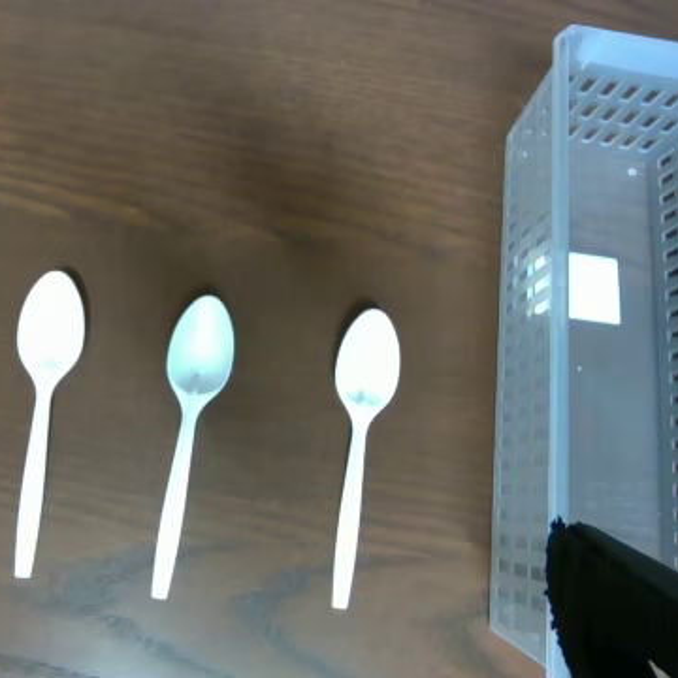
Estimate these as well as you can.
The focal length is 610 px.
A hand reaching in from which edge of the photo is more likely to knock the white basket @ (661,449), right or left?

right

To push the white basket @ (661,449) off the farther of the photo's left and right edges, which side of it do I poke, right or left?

right

